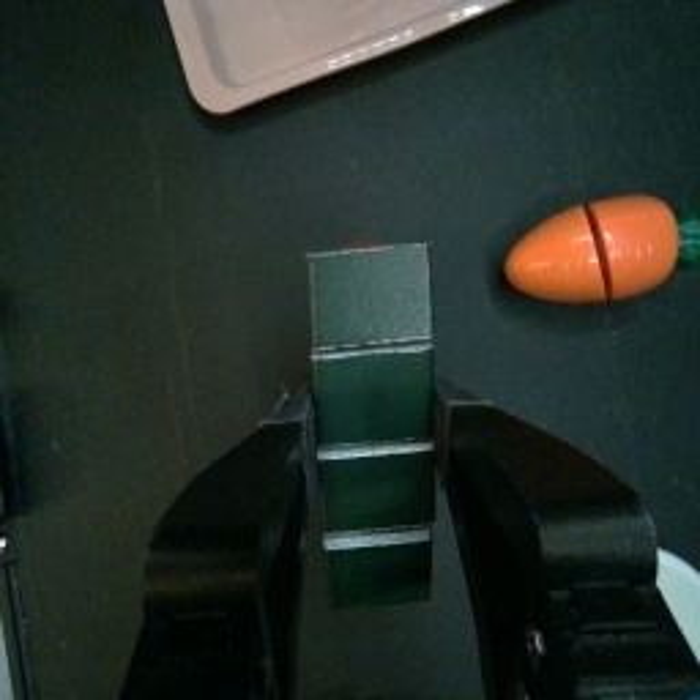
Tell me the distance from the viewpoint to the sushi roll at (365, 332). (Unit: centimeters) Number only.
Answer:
11.2
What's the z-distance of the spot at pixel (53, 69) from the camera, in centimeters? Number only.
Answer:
23.1
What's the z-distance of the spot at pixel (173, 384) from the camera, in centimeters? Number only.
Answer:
21.8
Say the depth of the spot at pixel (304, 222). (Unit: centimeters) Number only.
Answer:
22.2
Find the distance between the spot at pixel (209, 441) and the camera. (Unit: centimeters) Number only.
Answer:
21.5
